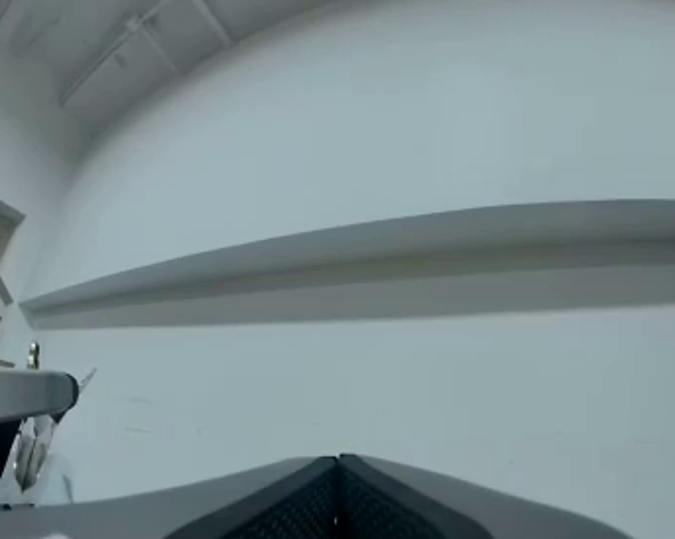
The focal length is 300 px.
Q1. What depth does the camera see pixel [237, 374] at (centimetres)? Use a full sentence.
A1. Pixel [237, 374] lies at roughly 71.7 centimetres from the camera.

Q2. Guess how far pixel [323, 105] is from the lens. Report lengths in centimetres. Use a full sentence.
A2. The distance from the camera to pixel [323, 105] is 84.0 centimetres.

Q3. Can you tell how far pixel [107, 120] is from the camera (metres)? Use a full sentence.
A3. The distance between the lens and pixel [107, 120] is 2.060 metres.

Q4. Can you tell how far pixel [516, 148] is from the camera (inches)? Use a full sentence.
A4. From the viewpoint of this photo, pixel [516, 148] is 21.1 inches away.

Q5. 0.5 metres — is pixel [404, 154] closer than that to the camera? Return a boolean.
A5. False

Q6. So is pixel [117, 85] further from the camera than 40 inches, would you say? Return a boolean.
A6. True

